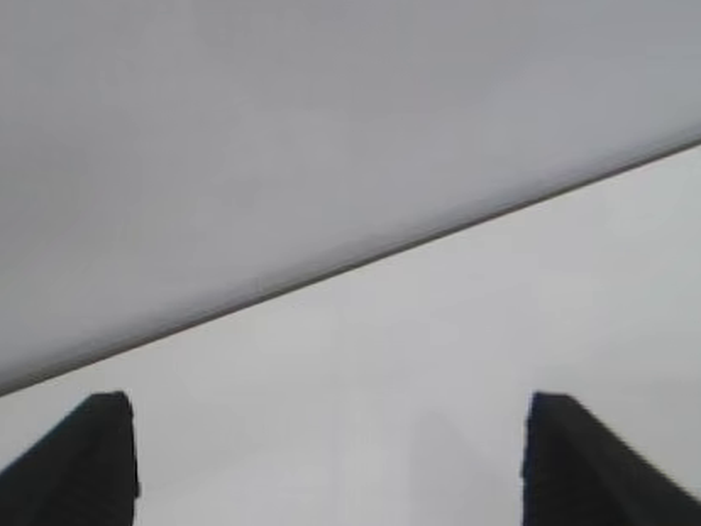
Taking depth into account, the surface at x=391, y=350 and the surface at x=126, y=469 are 0.282 m apart.
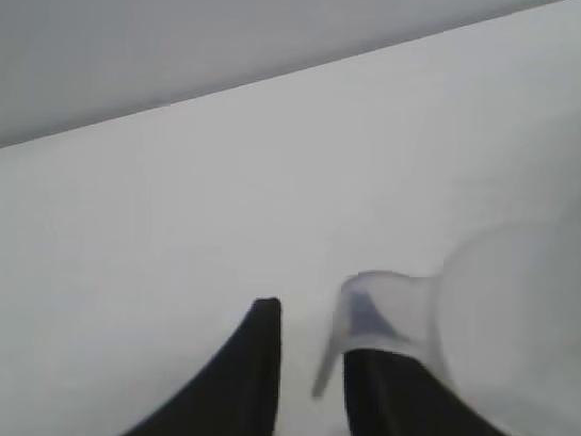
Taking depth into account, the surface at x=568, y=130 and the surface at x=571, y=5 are 0.175 m apart.
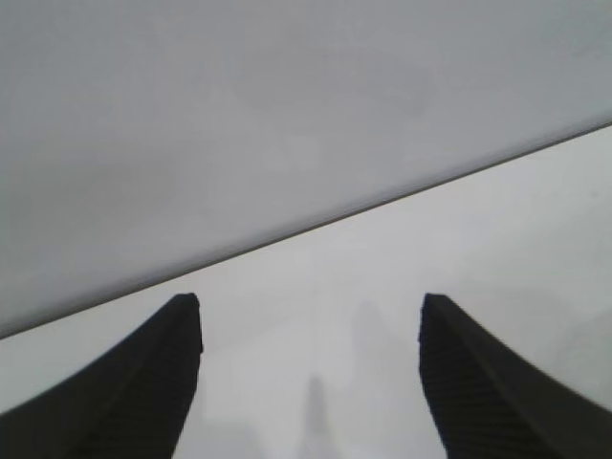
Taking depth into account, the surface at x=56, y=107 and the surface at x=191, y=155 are 0.085 m apart.
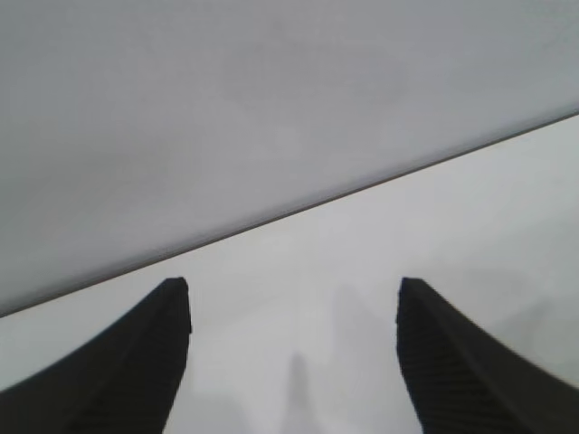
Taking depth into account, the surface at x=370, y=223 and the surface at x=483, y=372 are 0.330 m apart.
